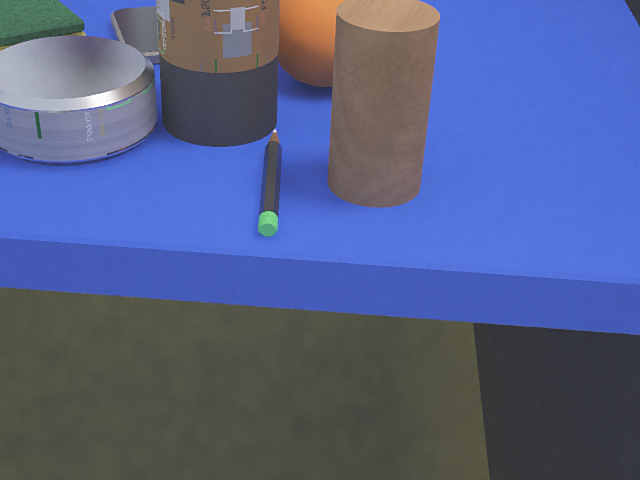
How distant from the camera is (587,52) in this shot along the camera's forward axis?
602mm

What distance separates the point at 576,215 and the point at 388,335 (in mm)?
1409

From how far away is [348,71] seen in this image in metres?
0.406

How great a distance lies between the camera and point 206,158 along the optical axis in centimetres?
46.7

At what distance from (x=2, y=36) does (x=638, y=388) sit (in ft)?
1.907

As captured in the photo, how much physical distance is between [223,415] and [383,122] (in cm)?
128.7

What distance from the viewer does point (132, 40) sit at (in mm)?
566

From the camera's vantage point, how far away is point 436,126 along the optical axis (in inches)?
19.96

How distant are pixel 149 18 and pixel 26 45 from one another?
125mm

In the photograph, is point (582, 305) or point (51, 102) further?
point (51, 102)

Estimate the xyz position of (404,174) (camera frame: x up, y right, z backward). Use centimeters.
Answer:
(3.0, 3.8, -43.0)

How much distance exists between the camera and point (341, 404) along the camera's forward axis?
1669 millimetres

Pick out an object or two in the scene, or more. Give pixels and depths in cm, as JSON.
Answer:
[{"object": "cylinder", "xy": [381, 99], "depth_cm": 40.6}, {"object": "can", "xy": [74, 100], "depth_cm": 43.7}]

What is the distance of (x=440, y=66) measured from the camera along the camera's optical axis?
22.60 inches

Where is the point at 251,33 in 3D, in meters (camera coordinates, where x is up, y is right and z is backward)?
(0.098, -0.032, -0.450)

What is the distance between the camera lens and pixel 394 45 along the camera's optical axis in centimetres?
39.2

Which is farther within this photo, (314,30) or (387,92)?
(314,30)

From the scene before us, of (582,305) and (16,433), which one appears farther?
(16,433)
